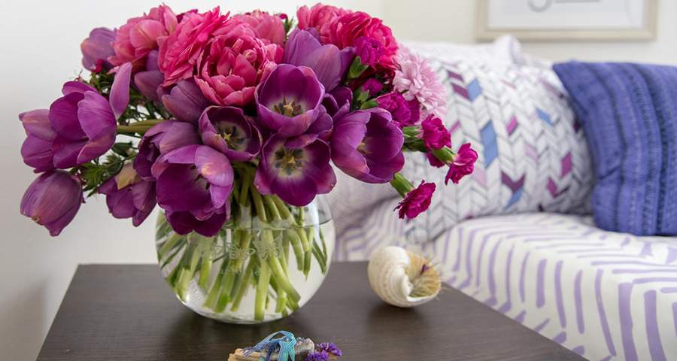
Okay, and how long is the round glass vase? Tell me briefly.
The maximum extent of the round glass vase is roughly 6.4 inches.
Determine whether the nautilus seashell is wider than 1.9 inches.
Yes
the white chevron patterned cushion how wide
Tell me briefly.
The white chevron patterned cushion is roughly 15.8 inches across.
